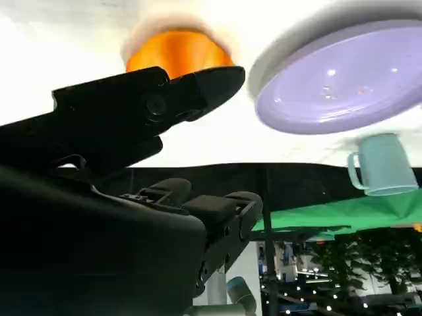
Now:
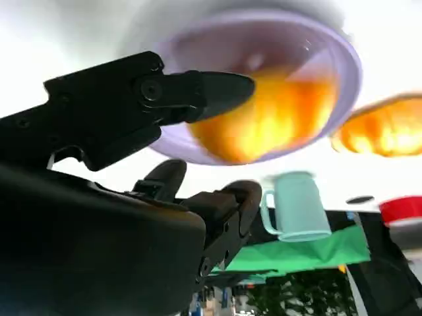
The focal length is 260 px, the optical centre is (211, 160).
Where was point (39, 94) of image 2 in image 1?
hidden
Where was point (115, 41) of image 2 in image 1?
[255, 54]
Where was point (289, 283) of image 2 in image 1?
[355, 243]
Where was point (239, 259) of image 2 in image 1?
[312, 215]
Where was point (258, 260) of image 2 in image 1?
[332, 216]
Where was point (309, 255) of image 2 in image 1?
[385, 212]
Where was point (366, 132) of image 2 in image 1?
out of view
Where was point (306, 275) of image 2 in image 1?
[373, 236]
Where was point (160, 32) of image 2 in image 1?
[290, 43]
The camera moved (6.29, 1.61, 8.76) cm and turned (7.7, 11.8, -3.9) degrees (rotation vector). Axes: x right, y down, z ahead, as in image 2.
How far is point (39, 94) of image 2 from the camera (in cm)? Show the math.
In image 1: hidden, so can't triangulate
Depth by eye ≈ 22.3 cm
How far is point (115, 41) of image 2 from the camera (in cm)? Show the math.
In image 1: (255, 54)
Lens distortion: small
Corrected for the turn = (255, 54) rotated by (-7.7, -11.8, 3.9) degrees = (206, 95)
Disparity in x = 206 - 115 = 91 px
Pixels from centre = 206 - 211 = -5 px
Depth = (focal length × move right - pixels from centre × move ahead) / disparity = (260 × 6.29 - (-5) × 8.76) / 91 = (1635.4 - (-43.8)) / 91 = 1679.2 / 91 = 18.5 cm
